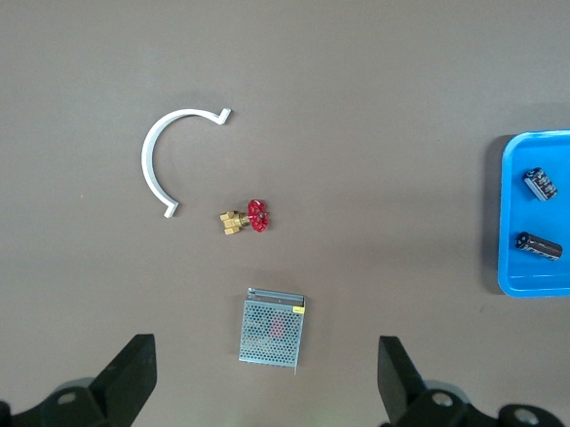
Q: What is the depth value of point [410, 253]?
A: 62.9 cm
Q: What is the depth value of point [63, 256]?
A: 65.7 cm
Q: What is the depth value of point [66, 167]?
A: 63.0 cm
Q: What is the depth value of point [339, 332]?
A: 65.8 cm
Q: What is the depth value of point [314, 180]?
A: 61.5 cm
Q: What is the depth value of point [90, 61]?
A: 59.8 cm
